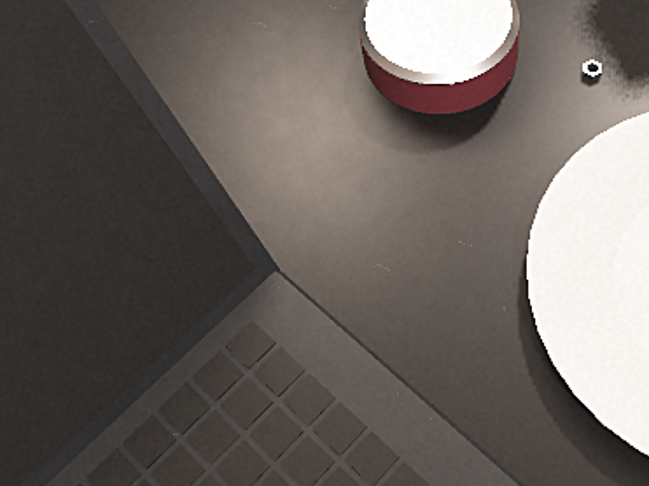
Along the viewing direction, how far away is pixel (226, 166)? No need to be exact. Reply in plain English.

About 50 centimetres from the camera.

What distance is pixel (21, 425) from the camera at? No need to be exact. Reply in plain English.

41 centimetres, roughly.

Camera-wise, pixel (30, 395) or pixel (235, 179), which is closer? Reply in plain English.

Pixel (30, 395) is the nearer one.

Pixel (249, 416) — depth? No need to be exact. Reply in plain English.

Close to 43 centimetres.

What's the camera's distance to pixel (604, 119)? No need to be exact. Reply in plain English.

About 48 centimetres.

